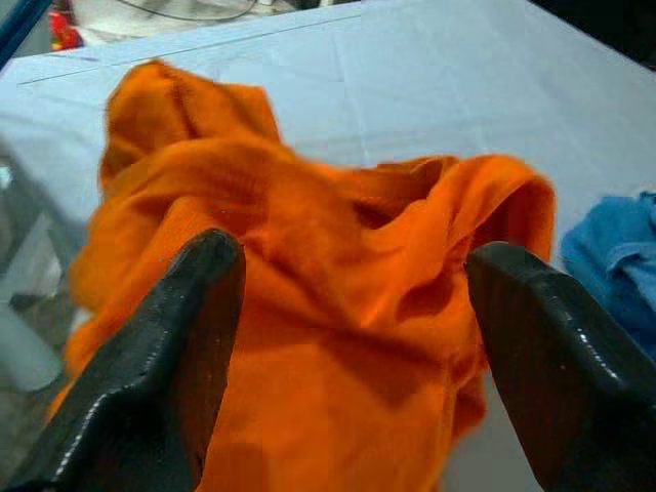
### Find the distance between point (x=602, y=227) and the camera. Round it.
Approx. 26 centimeters

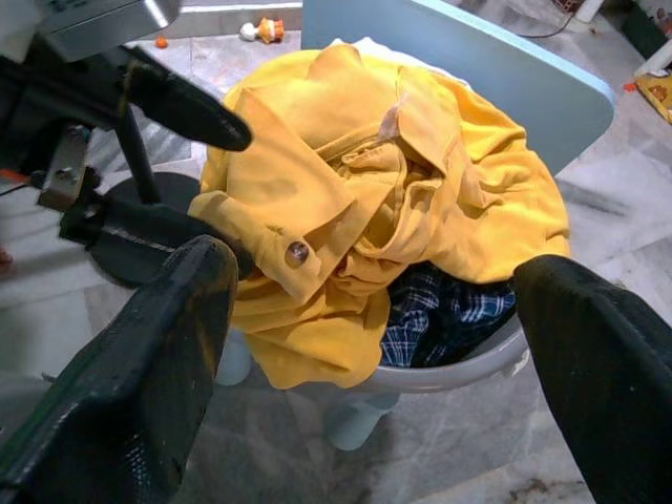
### Find the distance between the dark plaid cloth at (x=453, y=315) and the camera. Round it.
Approx. 37 centimeters

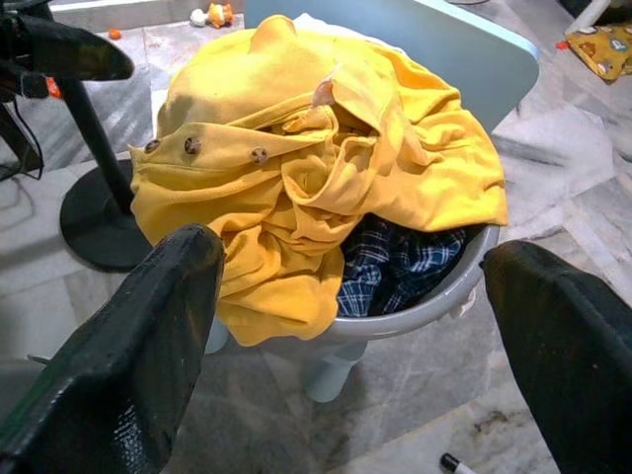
### Find the distance between point (x=111, y=234) and the camera. Round it.
Approx. 92 centimeters

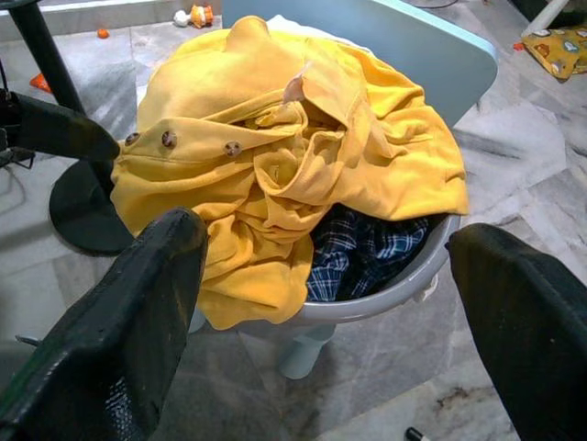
### Find the distance between the grey basin at (x=413, y=276) and the camera. Round it.
Approx. 35 centimeters

